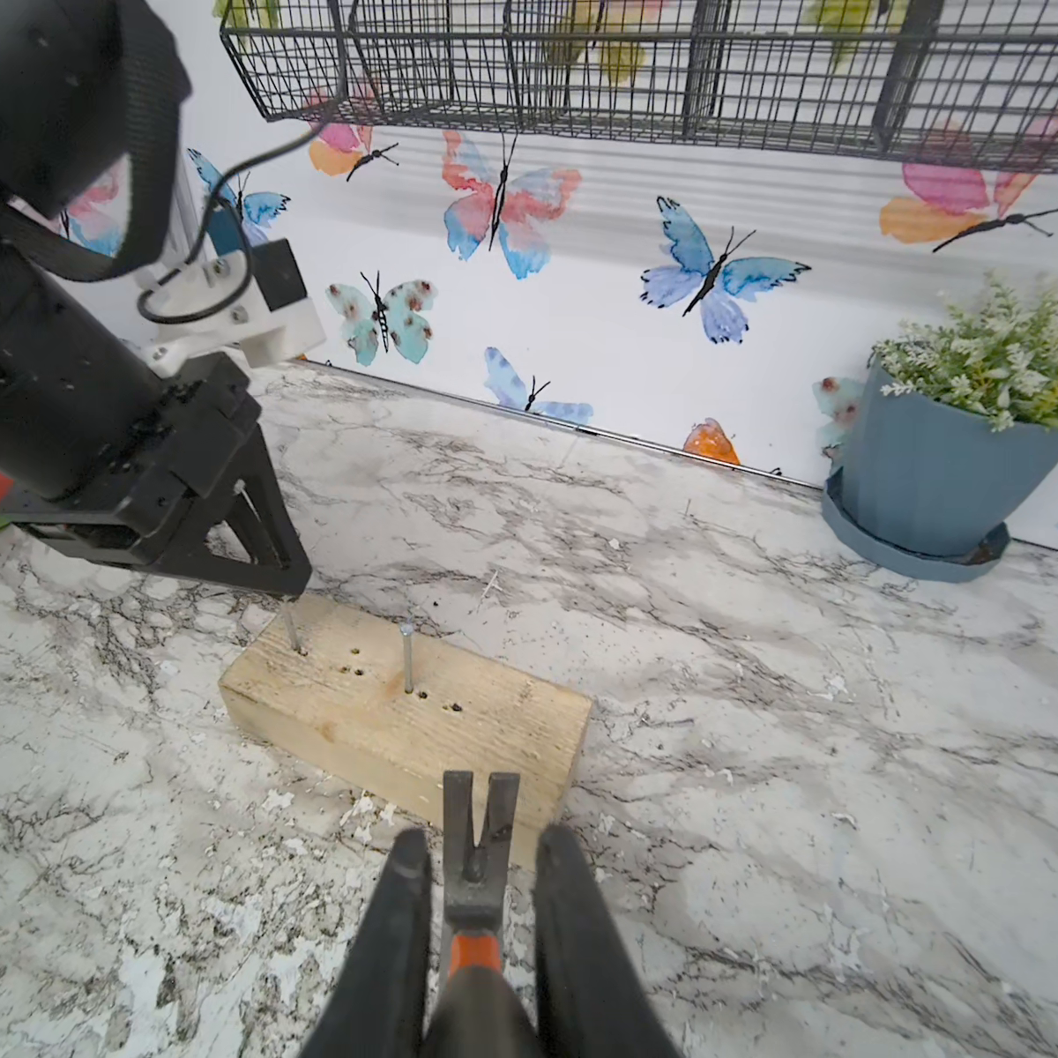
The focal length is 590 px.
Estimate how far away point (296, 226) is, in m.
0.70
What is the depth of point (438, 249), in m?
0.64
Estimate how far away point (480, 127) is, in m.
0.42
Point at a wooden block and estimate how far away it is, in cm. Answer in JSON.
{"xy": [326, 703], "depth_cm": 32.7}
